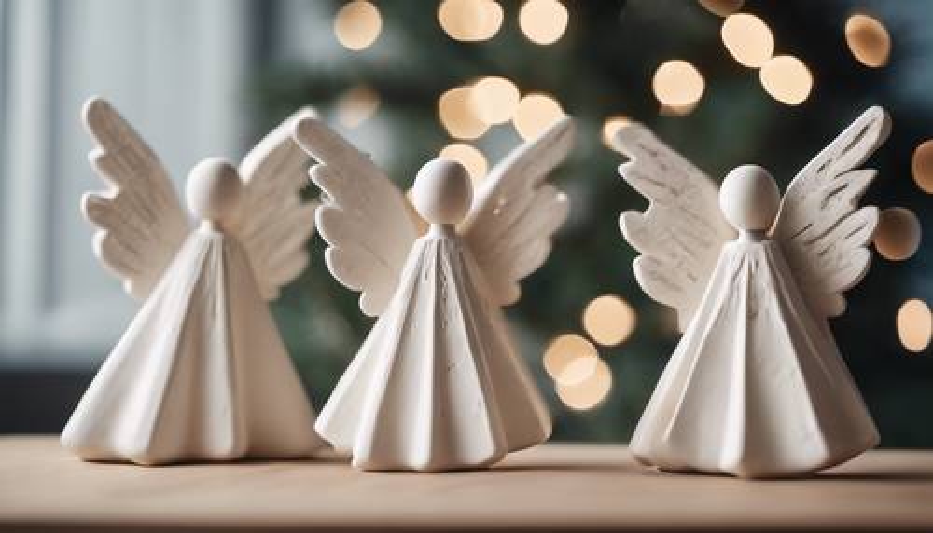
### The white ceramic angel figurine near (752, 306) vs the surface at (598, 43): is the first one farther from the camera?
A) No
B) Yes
A

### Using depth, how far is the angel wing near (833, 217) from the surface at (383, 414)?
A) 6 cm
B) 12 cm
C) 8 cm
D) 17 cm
D

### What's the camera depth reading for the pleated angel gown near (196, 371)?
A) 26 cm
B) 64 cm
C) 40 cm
B

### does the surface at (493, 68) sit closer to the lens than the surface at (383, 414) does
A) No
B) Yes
A

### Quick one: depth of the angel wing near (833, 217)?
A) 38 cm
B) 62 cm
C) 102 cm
B

